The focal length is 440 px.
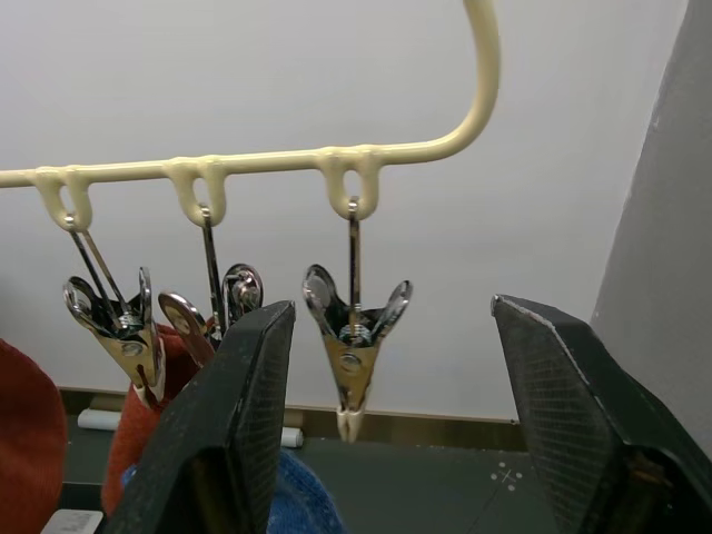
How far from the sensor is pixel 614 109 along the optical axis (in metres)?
0.647

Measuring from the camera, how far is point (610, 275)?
809mm

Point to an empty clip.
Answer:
(353, 333)

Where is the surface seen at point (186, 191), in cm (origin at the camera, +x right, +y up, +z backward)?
(-7.3, 3.0, -18.6)

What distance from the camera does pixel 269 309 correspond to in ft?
0.311

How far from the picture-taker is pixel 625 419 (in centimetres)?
6.1

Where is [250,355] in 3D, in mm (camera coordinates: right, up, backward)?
(-18, -16, -75)

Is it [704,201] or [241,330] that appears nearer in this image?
[241,330]

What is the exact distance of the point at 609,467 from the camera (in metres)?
0.061

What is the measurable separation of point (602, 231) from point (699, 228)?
17.9 centimetres

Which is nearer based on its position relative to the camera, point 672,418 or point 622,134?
point 672,418

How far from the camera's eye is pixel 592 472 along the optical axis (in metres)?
0.065

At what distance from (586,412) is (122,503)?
6.8cm

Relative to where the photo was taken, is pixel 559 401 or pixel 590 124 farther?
pixel 590 124

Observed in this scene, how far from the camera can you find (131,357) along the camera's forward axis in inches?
8.71

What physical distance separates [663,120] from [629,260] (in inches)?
9.29

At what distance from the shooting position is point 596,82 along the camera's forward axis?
2.048 feet
